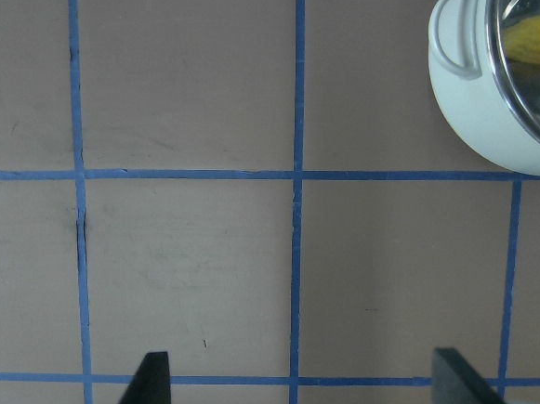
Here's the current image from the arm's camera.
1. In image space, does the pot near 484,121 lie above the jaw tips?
Yes.
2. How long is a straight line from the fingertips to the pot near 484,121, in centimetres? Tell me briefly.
The gap from the gripper tips to the pot near 484,121 is around 30.7 centimetres.
